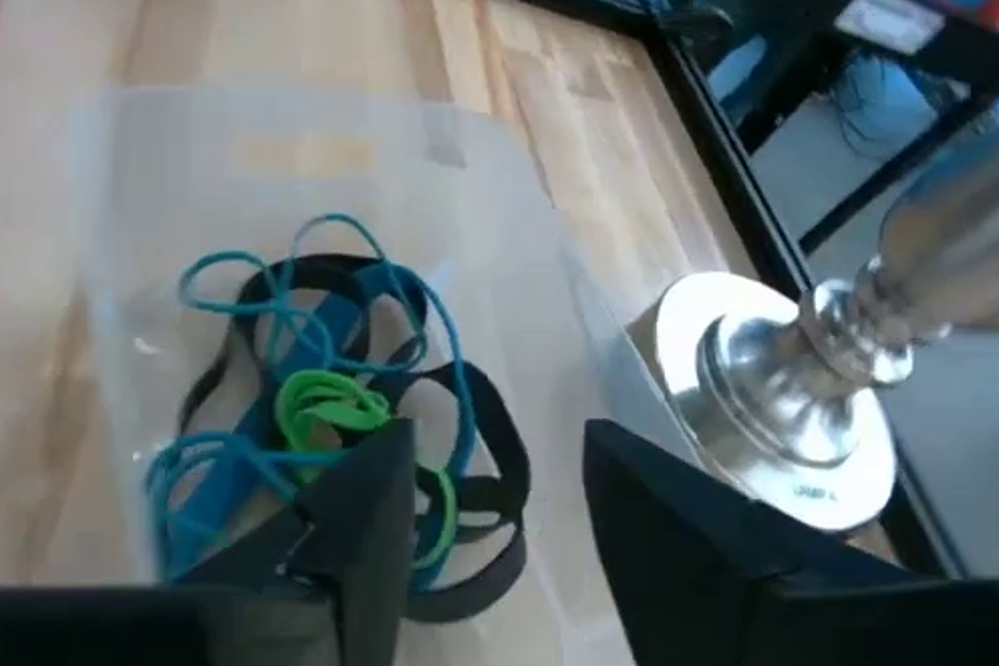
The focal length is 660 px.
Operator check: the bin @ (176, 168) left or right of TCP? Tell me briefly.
I'm going with left.
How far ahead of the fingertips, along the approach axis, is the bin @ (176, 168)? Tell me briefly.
185 mm ahead.
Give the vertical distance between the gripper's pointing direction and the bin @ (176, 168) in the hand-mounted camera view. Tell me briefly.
The bin @ (176, 168) is 28 mm up.
